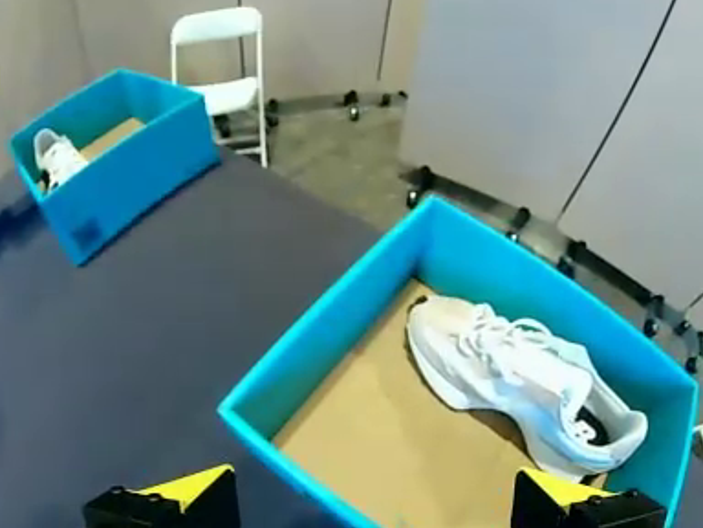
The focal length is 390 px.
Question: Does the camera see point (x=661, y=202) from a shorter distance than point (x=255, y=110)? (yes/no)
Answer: yes

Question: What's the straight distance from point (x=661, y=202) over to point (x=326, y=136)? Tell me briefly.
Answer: ~1.74 m

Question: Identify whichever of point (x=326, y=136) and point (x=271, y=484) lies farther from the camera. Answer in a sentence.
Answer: It would be point (x=326, y=136).

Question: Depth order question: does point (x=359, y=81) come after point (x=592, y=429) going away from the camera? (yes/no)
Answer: yes

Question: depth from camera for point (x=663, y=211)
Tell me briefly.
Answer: 1.22 m from the camera.

